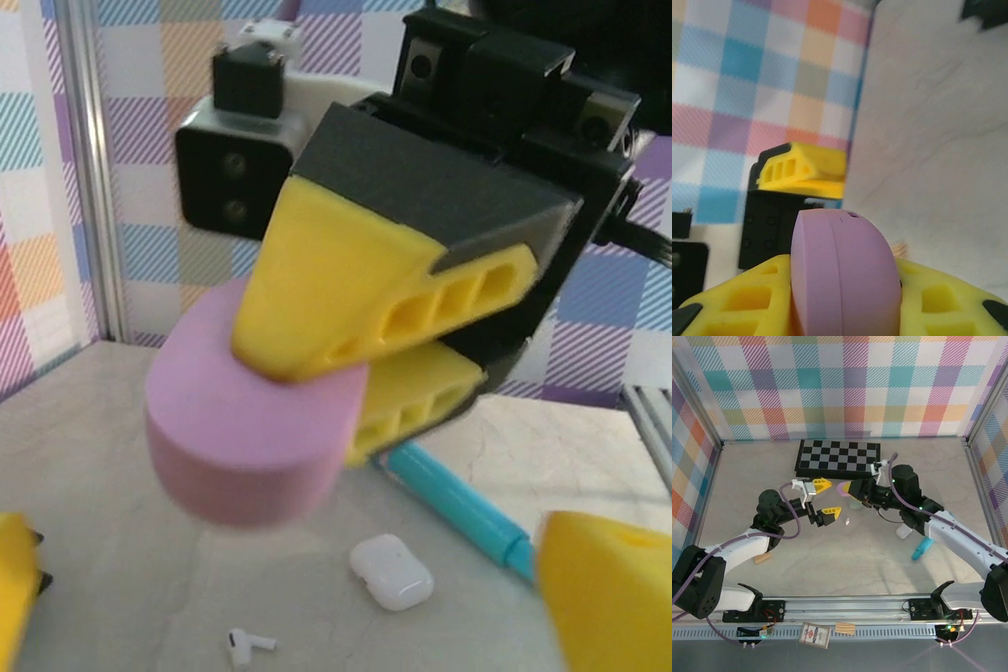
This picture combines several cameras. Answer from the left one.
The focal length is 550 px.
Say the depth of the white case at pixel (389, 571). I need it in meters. The depth is 0.388 m.
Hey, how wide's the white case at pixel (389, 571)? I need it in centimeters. Best guess: 5.6 cm.
